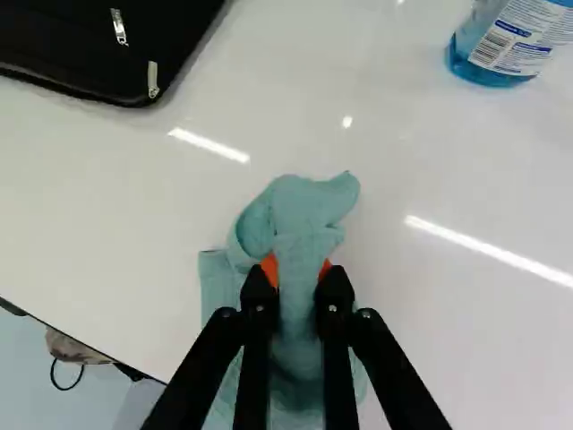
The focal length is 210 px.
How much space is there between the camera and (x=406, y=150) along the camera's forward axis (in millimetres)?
240

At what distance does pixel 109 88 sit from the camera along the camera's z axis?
0.728ft

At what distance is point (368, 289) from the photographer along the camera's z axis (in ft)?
0.668

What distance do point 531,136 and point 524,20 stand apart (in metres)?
0.124

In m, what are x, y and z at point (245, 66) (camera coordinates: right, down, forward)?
(-0.062, -0.197, 0.268)

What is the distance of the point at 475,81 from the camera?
0.261 m

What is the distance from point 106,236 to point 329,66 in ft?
1.055

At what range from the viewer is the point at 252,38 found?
27.9cm

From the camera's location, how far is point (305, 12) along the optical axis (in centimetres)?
29.2

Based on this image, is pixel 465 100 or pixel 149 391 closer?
pixel 465 100

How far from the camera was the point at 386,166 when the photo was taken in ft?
0.773

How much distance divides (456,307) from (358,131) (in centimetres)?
20.6

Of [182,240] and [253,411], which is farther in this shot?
[182,240]

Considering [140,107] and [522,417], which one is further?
[140,107]

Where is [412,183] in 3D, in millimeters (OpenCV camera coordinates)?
(127, -43, 231)

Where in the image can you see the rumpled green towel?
(304, 210)

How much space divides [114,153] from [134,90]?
7.2 centimetres

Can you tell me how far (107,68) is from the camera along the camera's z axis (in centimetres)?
21.8
